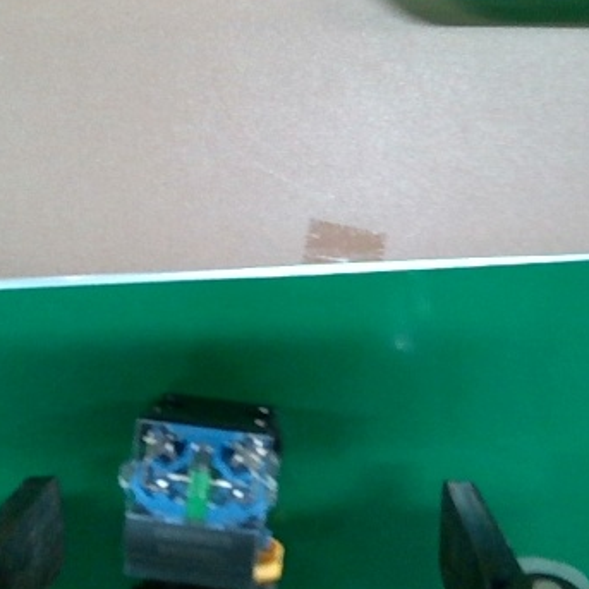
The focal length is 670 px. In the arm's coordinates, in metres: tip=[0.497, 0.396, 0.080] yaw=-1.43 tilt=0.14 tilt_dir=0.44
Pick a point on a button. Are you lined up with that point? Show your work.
Button: pixel (198, 474)
Going straight down, the gripper lands at: (257, 500)
Gap right in the image ≈ -0.012 m
Gap up in the image ≈ 0.010 m
Image right, in the arm's axes = (cos(yaw), sin(yaw)) = (cos(-1.43), sin(-1.43)) = (0.140, -0.990)
Image up, in the arm's axes = (-sin(yaw), cos(yaw)) = (0.990, 0.140)
Move = gap right × image right + gap up × image up = -0.012 × (0.140, -0.990) + 0.010 × (0.990, 0.140) = (0.008, 0.013) m
Goal = tip + move = (0.497, 0.396) + (0.008, 0.013) = (0.505, 0.409) m
Length of the move = √(0.008² + 0.013²) = 0.015 m
Lined up (within 0.02 m)? 0.015 < 0.02, so yes
